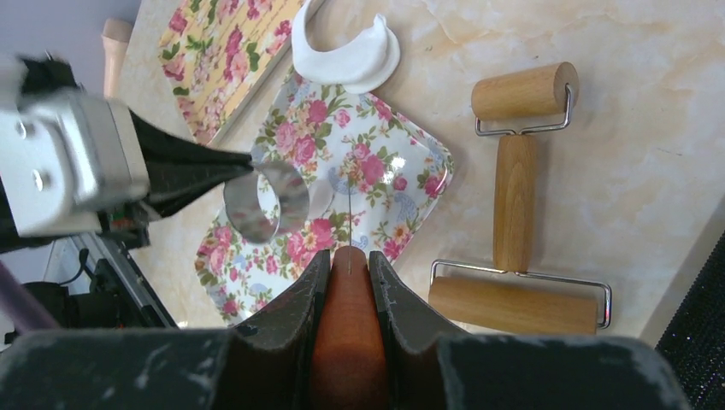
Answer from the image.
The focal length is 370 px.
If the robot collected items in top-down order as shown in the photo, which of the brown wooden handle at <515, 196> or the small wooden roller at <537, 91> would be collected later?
the brown wooden handle
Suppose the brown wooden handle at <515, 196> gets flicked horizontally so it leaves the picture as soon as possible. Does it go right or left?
right
